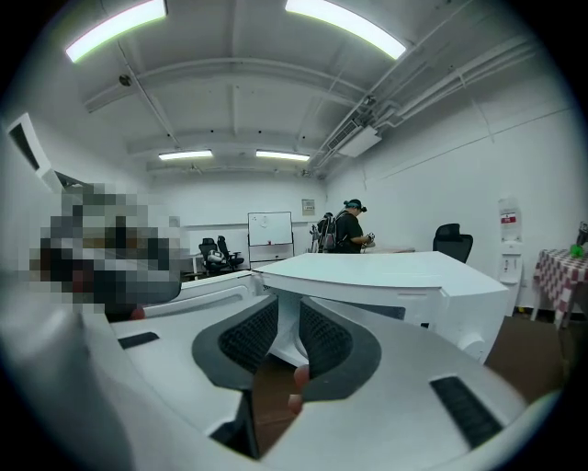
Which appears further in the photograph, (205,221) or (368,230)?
(205,221)

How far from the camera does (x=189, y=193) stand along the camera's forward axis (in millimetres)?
3422

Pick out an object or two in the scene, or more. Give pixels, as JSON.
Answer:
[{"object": "microwave", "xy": [387, 275]}]

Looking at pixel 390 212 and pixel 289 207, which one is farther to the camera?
pixel 289 207

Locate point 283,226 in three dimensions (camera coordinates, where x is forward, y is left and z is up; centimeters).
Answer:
(375.4, 25.0, 14.4)

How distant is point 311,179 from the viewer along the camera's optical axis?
4.49m

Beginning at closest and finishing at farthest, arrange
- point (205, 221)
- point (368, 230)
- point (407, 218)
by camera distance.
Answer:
point (407, 218) < point (368, 230) < point (205, 221)

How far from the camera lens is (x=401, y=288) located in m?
0.14

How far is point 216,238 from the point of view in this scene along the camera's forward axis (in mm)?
3690

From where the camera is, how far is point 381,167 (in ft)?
8.14

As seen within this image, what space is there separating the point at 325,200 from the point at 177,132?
4541mm

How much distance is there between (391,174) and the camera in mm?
2277

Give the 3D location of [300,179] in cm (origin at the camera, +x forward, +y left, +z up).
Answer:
(437.9, -27.0, 170.7)

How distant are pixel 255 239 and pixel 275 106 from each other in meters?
3.04

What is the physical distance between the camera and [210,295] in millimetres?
224

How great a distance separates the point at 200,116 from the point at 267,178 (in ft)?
8.06

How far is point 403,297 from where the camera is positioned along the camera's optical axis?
0.14 meters

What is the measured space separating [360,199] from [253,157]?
10.067 ft
